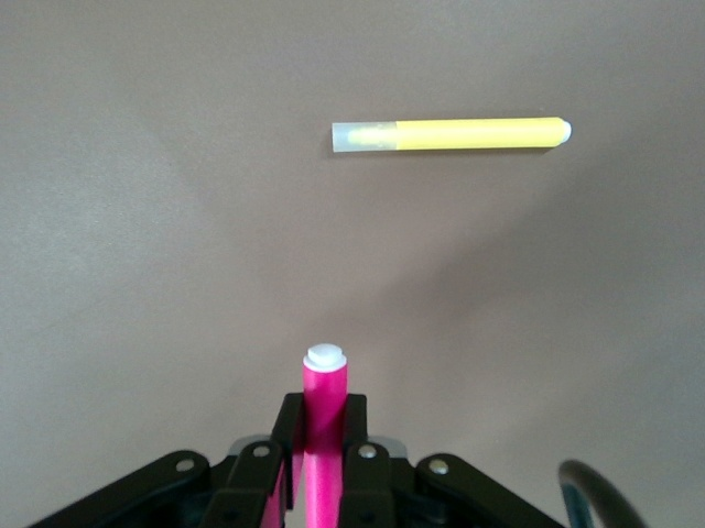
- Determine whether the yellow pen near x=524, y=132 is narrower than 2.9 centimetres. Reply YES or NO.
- YES
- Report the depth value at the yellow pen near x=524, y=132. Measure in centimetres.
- about 23.7 centimetres
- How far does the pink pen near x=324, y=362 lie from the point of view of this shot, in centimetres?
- about 14.3 centimetres
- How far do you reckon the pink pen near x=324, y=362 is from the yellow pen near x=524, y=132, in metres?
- about 0.177 metres
